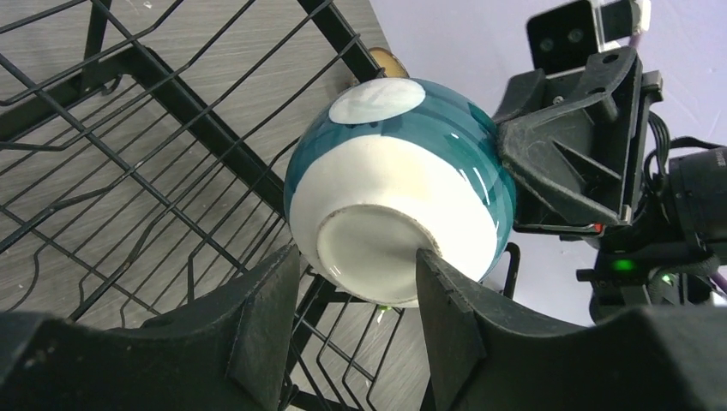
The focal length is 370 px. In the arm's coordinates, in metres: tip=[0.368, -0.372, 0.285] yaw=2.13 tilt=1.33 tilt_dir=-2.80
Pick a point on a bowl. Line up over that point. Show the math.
Bowl: pixel (403, 163)
Spot straight below the gripper: (357, 252)
Error right in the picture ~ -0.007 m, ignoring height (the point only appears right of the landing spot because of the viewpoint)
Error up in the picture ~ 0.025 m
Picture right, in the arm's axes = (cos(yaw), sin(yaw)) = (cos(2.13), sin(2.13)) = (-0.531, 0.848)
Picture up, in the arm's axes = (-sin(yaw), cos(yaw)) = (-0.848, -0.531)
Move = error right * picture right + error up * picture up = -0.007 * (-0.531, 0.848) + 0.025 * (-0.848, -0.531) = (-0.017, -0.019) m
New position = tip + move = (0.368, -0.372) + (-0.017, -0.019) = (0.351, -0.391) m
Distance to move = sqrt((-0.017)**2 + (-0.019)**2) = 0.025 m
Lined up already (within 0.02 m)? 0.025 >= 0.02, so no
